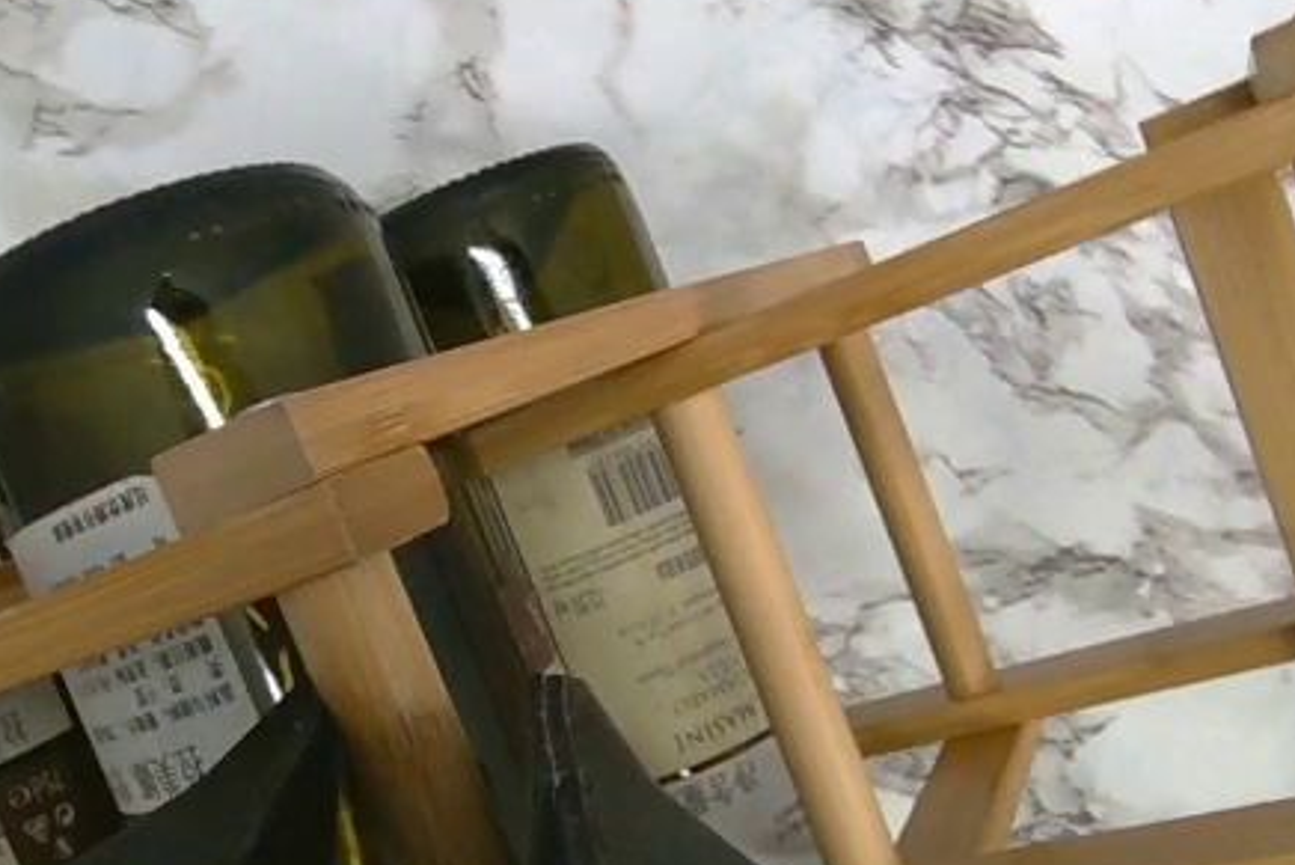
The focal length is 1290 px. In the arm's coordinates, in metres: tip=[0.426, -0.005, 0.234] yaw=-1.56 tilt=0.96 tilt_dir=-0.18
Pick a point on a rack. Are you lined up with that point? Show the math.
Rack: pixel (322, 480)
Where the gripper would land if it went straight down: (433, 704)
Error right in the picture ≈ -0.016 m
Error up in the picture ≈ 0.024 m
Picture right, in the arm's axes = (cos(yaw), sin(yaw)) = (cos(-1.56), sin(-1.56)) = (0.011, -1.000)
Picture up, in the arm's axes = (-sin(yaw), cos(yaw)) = (1.000, 0.011)
Move = error right × picture right + error up × picture up = -0.016 × (0.011, -1.000) + 0.024 × (1.000, 0.011) = (0.024, 0.016) m
New position = tip + move = (0.426, -0.005) + (0.024, 0.016) = (0.450, 0.011) m
Distance to move = √(0.024² + 0.016²) = 0.029 m
Lined up (within 0.02 m)? 0.029 ≥ 0.02, so no
